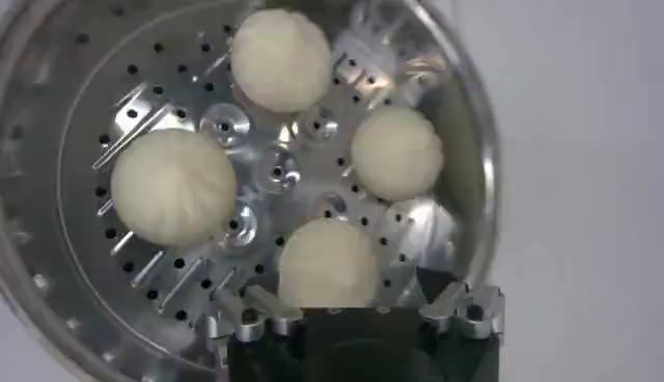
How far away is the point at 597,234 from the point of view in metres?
0.37

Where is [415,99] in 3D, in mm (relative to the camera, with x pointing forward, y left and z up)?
(285, -68, 81)

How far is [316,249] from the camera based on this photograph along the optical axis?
22.4cm

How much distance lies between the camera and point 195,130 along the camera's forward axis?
24.4 centimetres

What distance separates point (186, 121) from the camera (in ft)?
0.80

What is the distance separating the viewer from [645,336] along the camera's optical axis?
0.35 m

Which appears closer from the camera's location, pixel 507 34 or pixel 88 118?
pixel 88 118

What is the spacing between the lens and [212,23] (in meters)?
0.26

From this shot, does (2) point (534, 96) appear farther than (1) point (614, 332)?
Yes

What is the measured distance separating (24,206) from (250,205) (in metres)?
0.12

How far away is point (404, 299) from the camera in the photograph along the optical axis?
0.27 metres

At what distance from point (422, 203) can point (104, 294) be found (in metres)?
0.23

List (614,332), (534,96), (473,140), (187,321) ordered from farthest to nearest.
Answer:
(534,96)
(614,332)
(473,140)
(187,321)

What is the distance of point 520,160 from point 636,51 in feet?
0.61

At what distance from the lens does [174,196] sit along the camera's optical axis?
7.43 inches

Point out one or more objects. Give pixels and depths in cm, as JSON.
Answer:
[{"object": "steamer", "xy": [488, 186], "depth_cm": 23.7}]

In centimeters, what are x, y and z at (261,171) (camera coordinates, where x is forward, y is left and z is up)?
(25.4, 5.4, 1.8)

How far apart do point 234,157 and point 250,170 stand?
0.01 m
